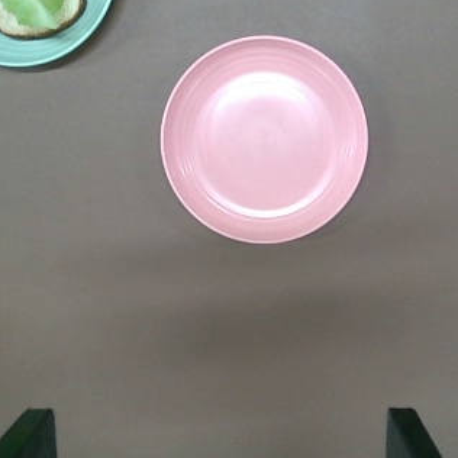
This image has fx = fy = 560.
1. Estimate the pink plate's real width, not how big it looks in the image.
about 19.8 centimeters
